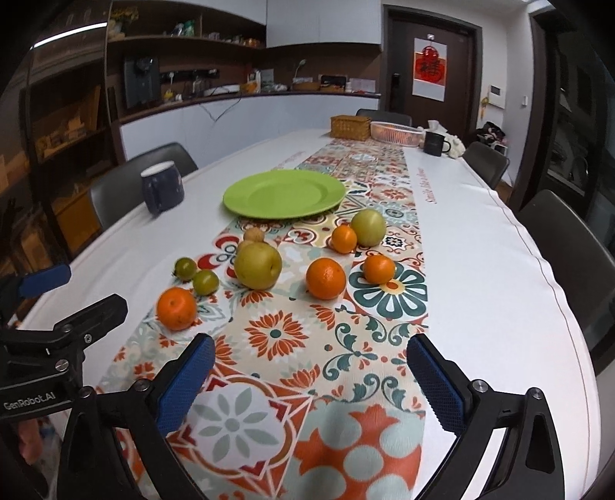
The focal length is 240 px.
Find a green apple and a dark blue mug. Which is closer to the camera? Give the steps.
Green apple: pixel (259, 261), depth ≈ 22.4 cm
Dark blue mug: pixel (163, 188), depth ≈ 38.2 cm
Depths: 22.4 < 38.2
Answer: green apple
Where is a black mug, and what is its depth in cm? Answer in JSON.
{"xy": [434, 141], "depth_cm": 78.2}
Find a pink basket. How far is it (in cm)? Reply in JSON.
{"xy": [385, 132], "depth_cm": 89.4}
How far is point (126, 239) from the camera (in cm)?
33.9
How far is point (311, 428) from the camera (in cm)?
14.3
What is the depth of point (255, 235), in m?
0.297
